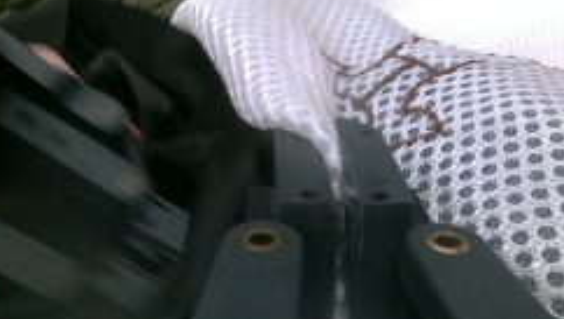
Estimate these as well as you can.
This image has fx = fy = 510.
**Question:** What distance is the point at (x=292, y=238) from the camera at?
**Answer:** ~72mm.

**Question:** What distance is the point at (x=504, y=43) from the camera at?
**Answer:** ~279mm.

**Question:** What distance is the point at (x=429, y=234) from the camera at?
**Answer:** ~73mm.

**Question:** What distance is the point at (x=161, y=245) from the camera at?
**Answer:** ~134mm.

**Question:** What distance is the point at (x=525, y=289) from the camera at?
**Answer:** ~62mm.

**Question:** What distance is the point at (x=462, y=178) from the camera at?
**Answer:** ~107mm.

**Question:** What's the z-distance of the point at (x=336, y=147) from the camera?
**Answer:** ~97mm.

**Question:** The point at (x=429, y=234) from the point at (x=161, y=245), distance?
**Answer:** ~82mm.

